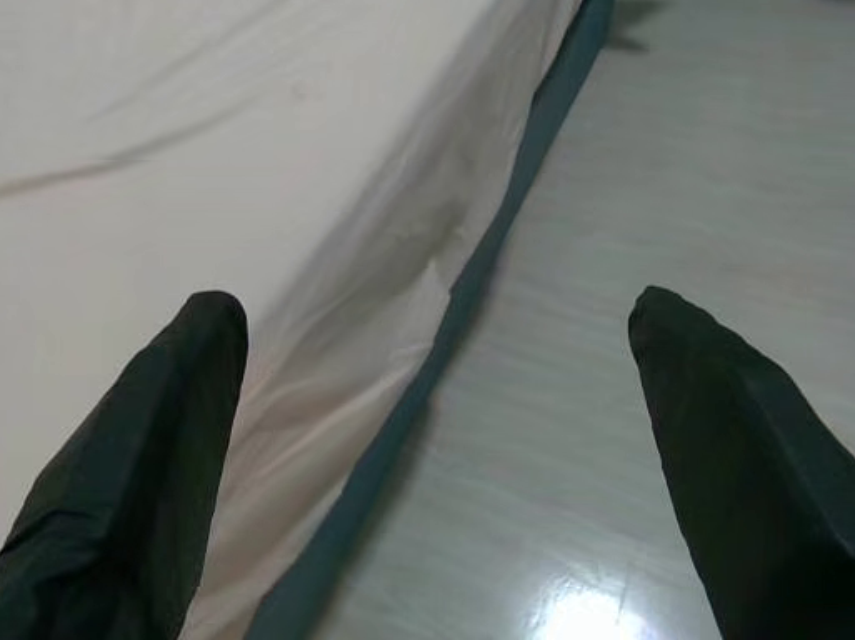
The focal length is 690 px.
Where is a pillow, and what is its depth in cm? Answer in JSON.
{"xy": [755, 480], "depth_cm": 6.9}
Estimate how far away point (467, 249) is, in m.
0.784
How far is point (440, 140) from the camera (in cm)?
68.2
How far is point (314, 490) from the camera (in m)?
0.545
